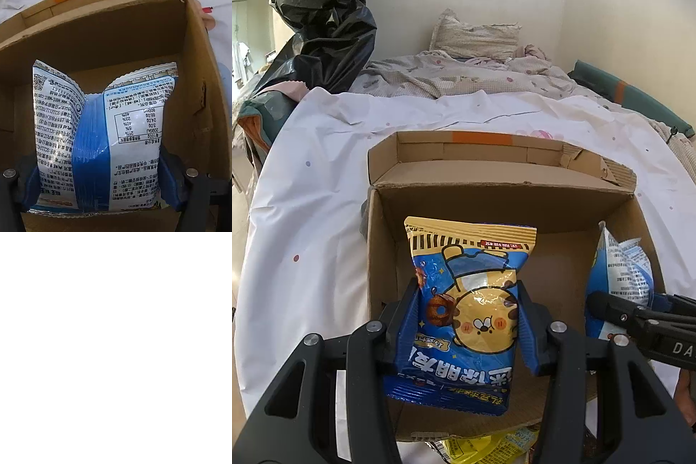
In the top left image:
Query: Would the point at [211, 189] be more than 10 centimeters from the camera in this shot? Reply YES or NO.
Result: NO
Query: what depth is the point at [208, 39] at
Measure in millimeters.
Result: approx. 95 millimeters
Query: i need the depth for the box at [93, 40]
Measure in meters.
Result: approx. 0.157 meters
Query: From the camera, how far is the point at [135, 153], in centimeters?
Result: approx. 9.1 centimeters
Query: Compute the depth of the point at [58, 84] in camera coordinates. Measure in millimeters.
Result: approx. 94 millimeters
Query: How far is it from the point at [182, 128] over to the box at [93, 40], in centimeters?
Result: approx. 13.2 centimeters
